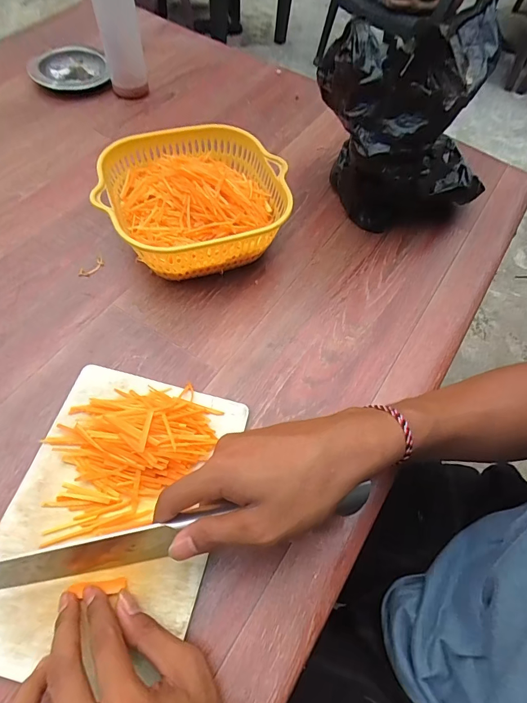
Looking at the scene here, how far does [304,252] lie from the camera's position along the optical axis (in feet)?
1.46

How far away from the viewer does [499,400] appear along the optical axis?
30.0 cm

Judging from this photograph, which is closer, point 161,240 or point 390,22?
point 161,240

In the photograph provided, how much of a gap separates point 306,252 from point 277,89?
341mm

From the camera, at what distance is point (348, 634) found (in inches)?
15.15

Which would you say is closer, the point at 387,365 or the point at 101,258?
the point at 387,365

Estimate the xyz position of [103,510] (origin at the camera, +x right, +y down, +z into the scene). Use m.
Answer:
(-0.115, 0.115, 0.284)

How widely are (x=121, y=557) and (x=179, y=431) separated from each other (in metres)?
0.09

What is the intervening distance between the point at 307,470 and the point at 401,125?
0.30 m

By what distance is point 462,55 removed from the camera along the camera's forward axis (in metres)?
0.35

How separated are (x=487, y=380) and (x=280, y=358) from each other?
0.17 meters

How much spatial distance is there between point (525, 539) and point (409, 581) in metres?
0.17

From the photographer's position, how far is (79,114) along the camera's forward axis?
56.7 cm

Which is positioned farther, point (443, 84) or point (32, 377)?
point (443, 84)

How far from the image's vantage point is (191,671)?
0.732 ft

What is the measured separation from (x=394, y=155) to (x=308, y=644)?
39.5cm

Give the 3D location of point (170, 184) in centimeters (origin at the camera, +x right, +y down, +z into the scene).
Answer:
(-9.2, -16.3, 40.2)

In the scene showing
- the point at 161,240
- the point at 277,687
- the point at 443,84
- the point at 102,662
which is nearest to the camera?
the point at 102,662

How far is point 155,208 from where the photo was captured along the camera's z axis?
405mm

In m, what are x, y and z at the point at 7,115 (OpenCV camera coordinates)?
(-0.345, -0.317, 0.556)

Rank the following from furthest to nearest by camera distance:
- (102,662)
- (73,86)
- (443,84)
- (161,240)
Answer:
(73,86), (443,84), (161,240), (102,662)

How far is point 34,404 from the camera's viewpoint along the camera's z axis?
33.3cm

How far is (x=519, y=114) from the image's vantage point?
2007 millimetres
